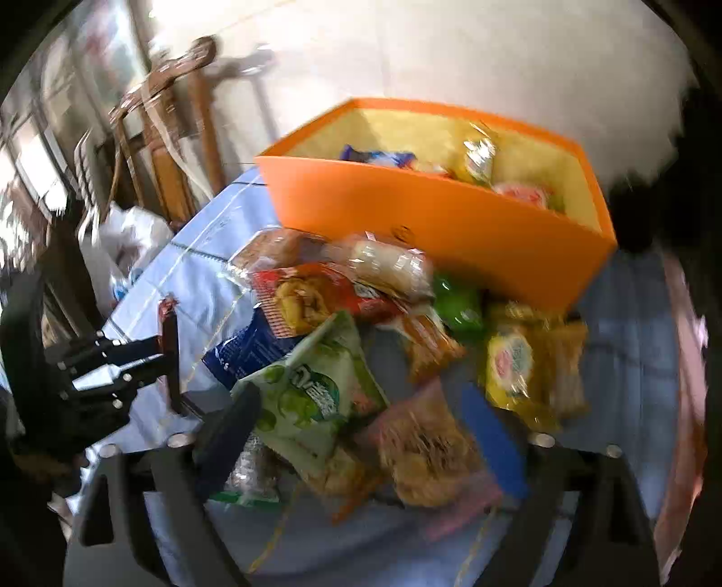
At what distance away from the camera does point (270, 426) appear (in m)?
0.147

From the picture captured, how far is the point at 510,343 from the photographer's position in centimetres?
18.0

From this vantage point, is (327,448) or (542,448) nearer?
(542,448)

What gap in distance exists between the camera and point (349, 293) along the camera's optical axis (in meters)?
0.224

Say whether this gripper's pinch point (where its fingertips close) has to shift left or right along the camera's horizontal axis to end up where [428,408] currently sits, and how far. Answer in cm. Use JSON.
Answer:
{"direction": "right", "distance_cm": 4.3}

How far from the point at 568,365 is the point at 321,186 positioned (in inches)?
10.65

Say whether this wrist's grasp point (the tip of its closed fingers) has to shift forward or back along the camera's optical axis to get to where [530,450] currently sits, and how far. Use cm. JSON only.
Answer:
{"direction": "back", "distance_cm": 6.3}

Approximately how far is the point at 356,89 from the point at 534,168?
1.074 feet

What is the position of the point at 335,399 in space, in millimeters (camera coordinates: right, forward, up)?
(-18, 173, -59)

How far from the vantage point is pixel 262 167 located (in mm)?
244

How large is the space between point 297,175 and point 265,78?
419mm

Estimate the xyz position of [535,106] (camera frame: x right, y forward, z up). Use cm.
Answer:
(25.5, 27.2, 29.7)

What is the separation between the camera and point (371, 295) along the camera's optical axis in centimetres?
22.6

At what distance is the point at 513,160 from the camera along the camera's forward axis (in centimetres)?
31.2

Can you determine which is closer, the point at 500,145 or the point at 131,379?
the point at 131,379

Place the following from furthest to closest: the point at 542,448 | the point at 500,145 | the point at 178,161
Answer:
the point at 178,161 → the point at 500,145 → the point at 542,448

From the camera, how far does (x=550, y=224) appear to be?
6.54 inches

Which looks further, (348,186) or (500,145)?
(500,145)

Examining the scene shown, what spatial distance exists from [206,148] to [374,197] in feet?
1.420

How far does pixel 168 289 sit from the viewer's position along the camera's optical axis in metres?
0.319

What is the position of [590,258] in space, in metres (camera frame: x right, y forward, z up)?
(0.180, 0.165, 0.039)

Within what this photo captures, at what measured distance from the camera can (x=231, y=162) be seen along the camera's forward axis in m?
0.677

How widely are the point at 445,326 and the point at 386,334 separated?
0.055m

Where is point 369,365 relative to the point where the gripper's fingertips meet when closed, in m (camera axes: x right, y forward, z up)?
(0.004, 0.104, -0.013)

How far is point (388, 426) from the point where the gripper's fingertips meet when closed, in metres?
0.073

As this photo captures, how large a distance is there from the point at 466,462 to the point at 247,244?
31.5 cm

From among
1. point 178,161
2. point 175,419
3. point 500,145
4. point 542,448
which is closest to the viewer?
point 542,448
